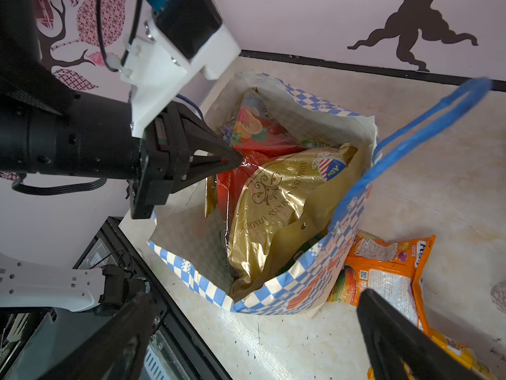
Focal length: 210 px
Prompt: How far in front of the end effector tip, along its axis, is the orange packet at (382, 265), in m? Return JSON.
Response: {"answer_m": 0.181}

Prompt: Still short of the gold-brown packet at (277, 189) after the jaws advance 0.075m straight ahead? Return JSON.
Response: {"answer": true}

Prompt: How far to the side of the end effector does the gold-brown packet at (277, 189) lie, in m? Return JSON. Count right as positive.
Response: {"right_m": 0.021}

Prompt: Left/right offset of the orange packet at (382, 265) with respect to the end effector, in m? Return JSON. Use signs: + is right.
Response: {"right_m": 0.196}

